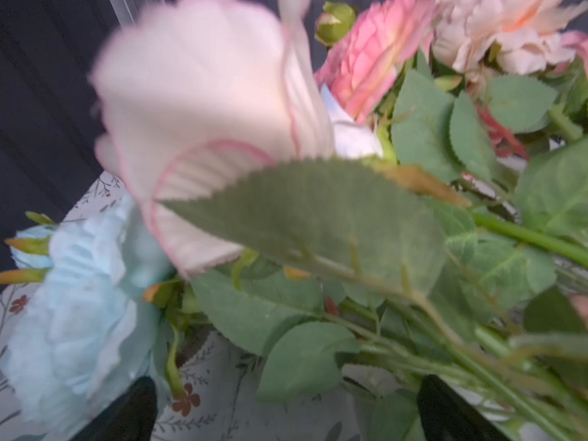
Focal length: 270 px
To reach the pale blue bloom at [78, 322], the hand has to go left.
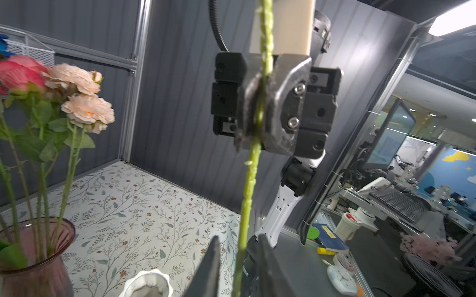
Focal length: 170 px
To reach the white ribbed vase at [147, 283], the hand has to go left.
